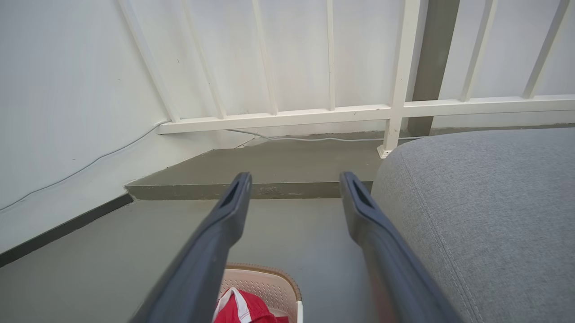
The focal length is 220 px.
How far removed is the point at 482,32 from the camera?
56.8 cm

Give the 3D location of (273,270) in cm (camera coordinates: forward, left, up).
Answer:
(42.8, 2.8, -21.8)

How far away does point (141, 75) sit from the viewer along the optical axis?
2.444 ft

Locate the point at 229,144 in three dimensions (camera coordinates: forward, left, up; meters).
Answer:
(1.045, 0.279, 0.076)

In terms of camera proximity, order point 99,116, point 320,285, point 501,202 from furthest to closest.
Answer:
1. point 99,116
2. point 320,285
3. point 501,202

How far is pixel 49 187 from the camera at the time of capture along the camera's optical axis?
704 mm

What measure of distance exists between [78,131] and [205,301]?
0.93 m

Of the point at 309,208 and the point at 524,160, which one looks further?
the point at 309,208

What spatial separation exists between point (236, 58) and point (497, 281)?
980 millimetres

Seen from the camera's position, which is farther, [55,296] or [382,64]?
[382,64]

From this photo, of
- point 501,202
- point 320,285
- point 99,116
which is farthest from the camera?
point 99,116

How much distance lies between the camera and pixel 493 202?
9.94 inches

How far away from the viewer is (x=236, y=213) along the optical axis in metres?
0.09

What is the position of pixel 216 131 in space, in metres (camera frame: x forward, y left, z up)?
(0.991, 0.324, 0.129)

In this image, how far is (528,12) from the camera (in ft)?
1.90

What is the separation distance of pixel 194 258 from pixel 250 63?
0.96 meters

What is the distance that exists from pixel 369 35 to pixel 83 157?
111.3 cm

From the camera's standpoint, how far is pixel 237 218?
0.284ft

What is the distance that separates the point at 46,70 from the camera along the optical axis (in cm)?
59.8

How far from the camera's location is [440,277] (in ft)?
0.75

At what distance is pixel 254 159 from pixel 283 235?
14.00 inches

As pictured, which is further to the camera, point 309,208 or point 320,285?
point 309,208

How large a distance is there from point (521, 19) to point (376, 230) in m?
0.94
